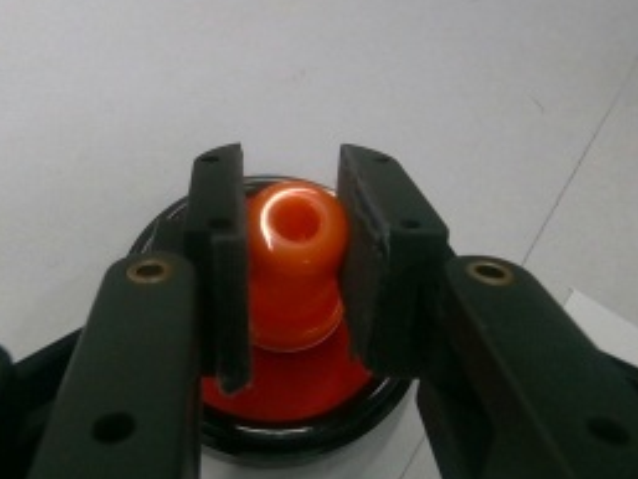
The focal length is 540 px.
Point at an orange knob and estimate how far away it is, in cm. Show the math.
Location: (299, 227)
Endpoints: (297, 182), (297, 348)
Span in the image = 348 - 182 = 166 px
True span ≈ 3.2 cm
Depth = focal length × true span / span in the image = 540 × 3.2 / 166 = 10.4 cm
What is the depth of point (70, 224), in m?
0.142
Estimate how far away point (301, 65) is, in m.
0.178
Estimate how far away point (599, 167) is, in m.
0.158
